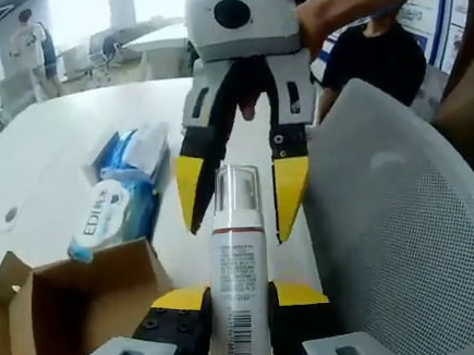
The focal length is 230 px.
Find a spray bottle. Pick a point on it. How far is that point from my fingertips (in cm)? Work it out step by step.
Where the fingertips would meet: at (228, 273), depth: about 12.4 cm
Spray bottle: at (241, 350), depth: about 8.4 cm
Ahead = object depth - fingertip depth = 8.4 - 12.4 = -4.0 cm
Right of the fingertips: about 0.6 cm
Down from the fingertips: about 2.4 cm
Distance = sqrt(ahead^2 + right^2 + down^2) = sqrt((-4.0)^2 + 0.6^2 + 2.4^2) = 4.7 cm
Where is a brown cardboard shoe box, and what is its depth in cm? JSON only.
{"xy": [55, 311], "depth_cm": 17.4}
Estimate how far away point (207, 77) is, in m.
0.16
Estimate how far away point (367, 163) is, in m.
0.28
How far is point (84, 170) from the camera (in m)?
0.35
